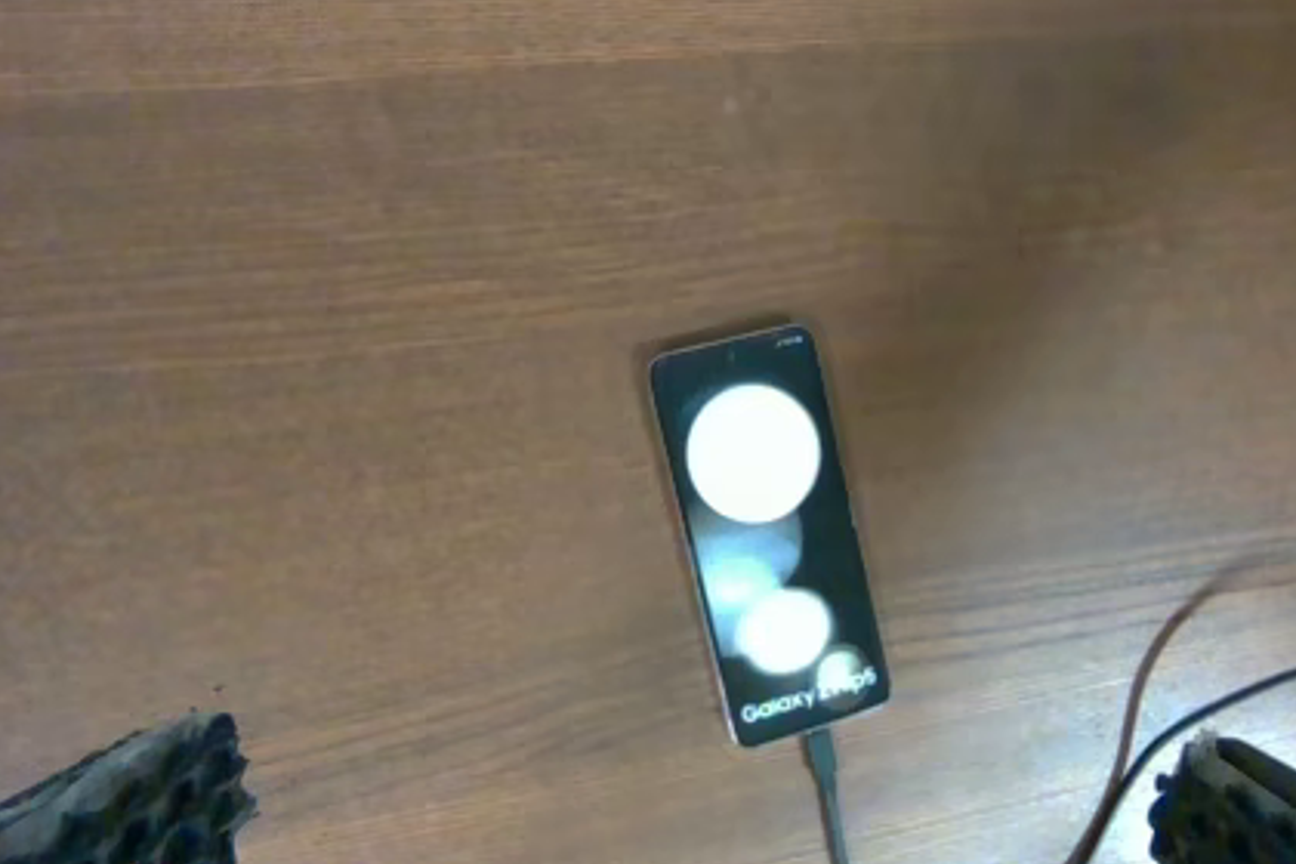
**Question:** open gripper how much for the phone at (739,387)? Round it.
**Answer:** 7 cm.

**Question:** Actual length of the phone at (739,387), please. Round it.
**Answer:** 16 cm.

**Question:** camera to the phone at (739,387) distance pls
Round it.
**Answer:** 41 cm.

